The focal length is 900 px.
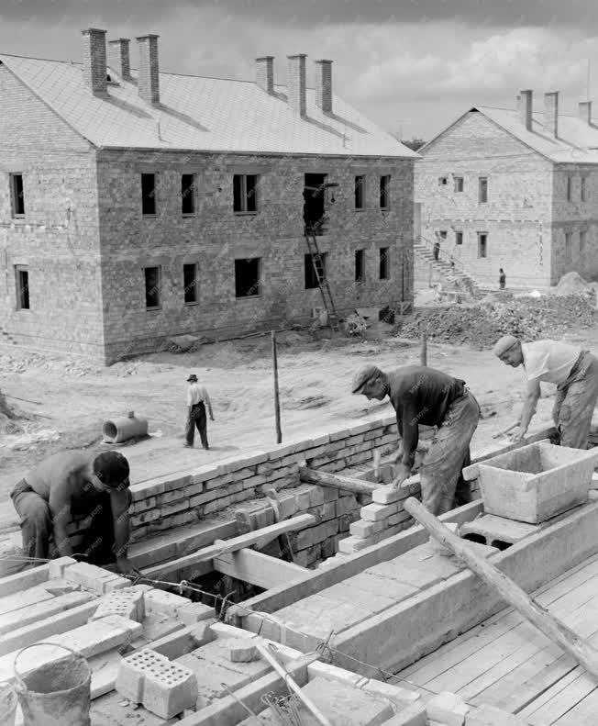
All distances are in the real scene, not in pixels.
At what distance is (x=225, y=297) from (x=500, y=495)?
72.4 feet

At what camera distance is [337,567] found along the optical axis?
683 cm

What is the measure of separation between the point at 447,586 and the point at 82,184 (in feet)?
69.7

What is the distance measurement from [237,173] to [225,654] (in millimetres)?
24946

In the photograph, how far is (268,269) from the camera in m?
30.5

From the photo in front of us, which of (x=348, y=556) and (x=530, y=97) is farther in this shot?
(x=530, y=97)

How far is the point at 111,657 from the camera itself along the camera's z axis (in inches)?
205

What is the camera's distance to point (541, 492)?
7.43 metres

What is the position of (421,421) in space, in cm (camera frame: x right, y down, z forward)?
(117, 56, 866)

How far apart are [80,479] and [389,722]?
352 cm

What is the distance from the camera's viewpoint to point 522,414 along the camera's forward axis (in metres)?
9.57

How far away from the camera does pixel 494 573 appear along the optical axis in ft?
20.5

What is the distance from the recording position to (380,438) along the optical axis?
10977mm

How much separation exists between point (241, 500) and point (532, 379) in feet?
10.7

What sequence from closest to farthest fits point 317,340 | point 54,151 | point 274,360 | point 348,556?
point 348,556
point 274,360
point 54,151
point 317,340

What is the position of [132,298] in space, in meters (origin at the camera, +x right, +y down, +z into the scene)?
(-4.84, -1.87, 26.33)

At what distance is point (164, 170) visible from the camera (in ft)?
87.3

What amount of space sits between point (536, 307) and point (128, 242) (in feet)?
53.3

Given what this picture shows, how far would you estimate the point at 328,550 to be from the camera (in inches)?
399

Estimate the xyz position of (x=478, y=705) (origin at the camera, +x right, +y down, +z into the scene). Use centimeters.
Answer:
(106, 201, 533)

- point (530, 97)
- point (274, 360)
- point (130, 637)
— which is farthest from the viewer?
point (530, 97)

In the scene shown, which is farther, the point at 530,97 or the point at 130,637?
the point at 530,97

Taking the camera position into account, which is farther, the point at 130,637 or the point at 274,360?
the point at 274,360
